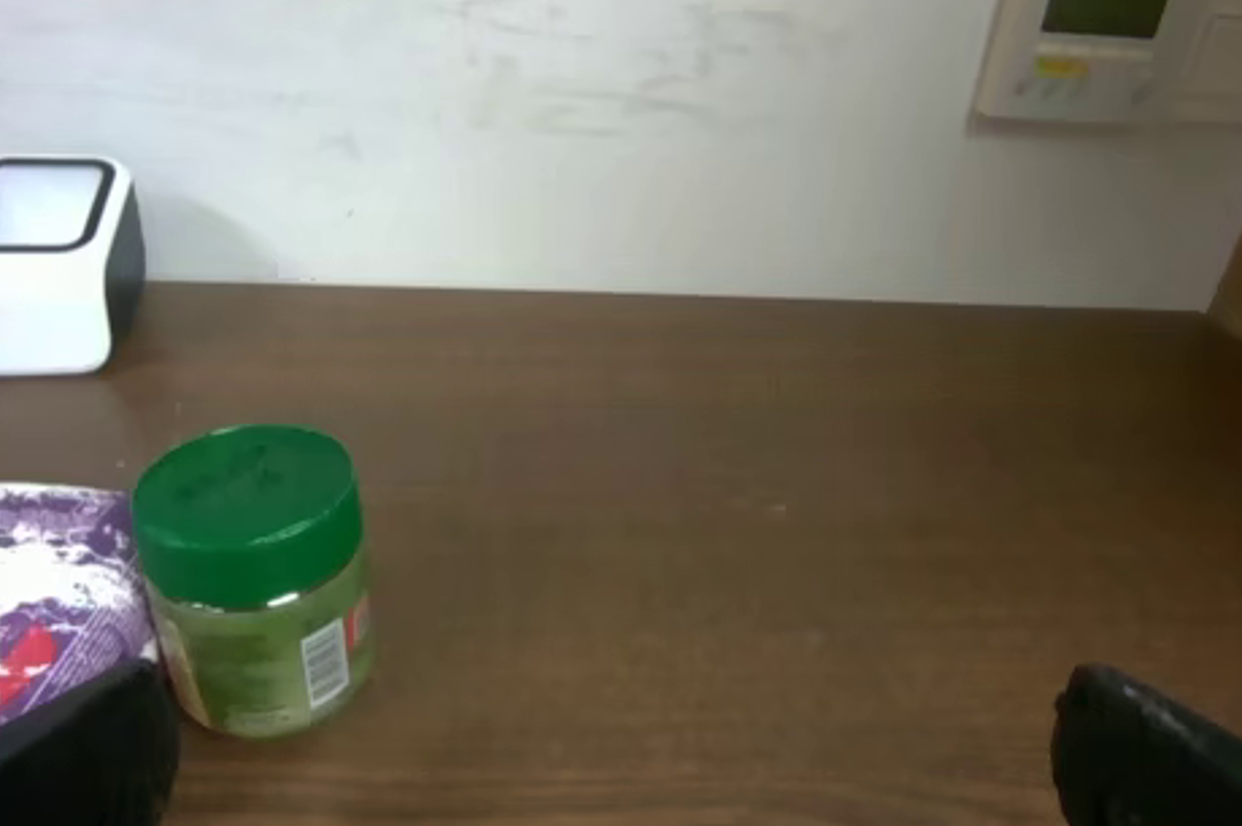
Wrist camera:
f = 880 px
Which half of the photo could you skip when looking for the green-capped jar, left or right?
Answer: Right.
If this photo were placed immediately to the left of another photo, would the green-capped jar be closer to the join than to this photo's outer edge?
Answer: No.
